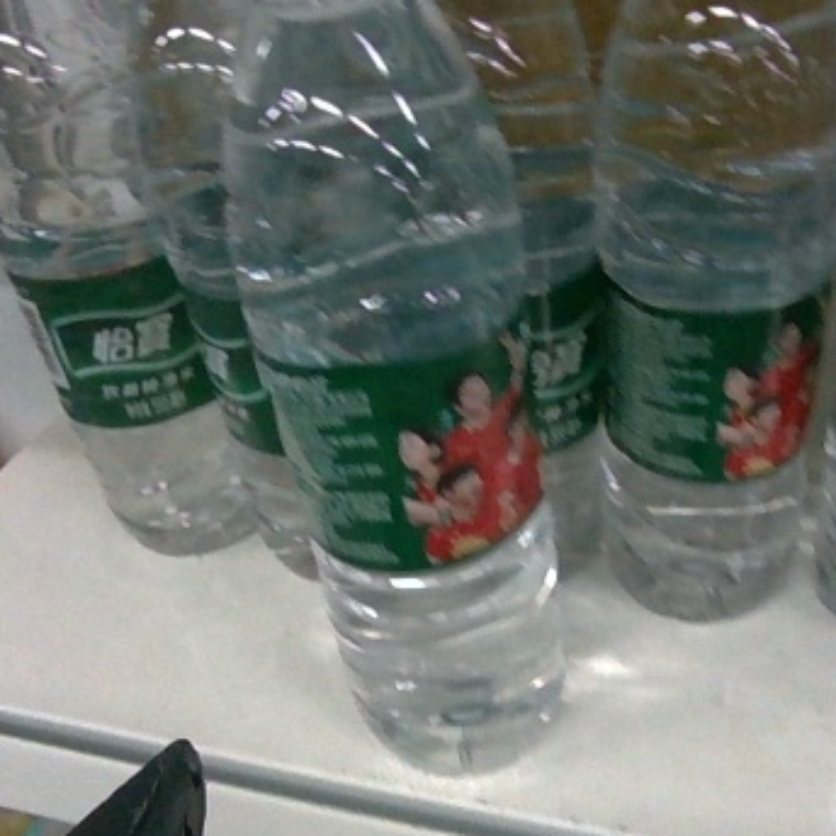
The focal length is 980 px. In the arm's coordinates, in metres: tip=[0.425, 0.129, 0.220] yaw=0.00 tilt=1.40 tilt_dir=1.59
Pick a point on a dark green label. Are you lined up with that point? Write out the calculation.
Dark green label: pixel (419, 404)
Going straight down, the gripper lands: below the image
Gap right in the image ≈ -0.030 m
Gap up in the image ≈ 0.107 m
Image right, in the arm's axes = (cos(yaw), sin(yaw)) = (cos(0.00), sin(0.00)) = (1.000, 0.000)
Image up, in the arm's axes = (-sin(yaw), cos(yaw)) = (0.000, 1.000)
Move = gap right × image right + gap up × image up = -0.030 × (1.000, 0.000) + 0.107 × (0.000, 1.000) = (-0.030, 0.107) m
New position = tip + move = (0.425, 0.129) + (-0.030, 0.107) = (0.395, 0.236) m
Length of the move = √((-0.030)² + 0.107²) = 0.111 m
Lined up (within 0.02 m)? 0.111 ≥ 0.02, so no
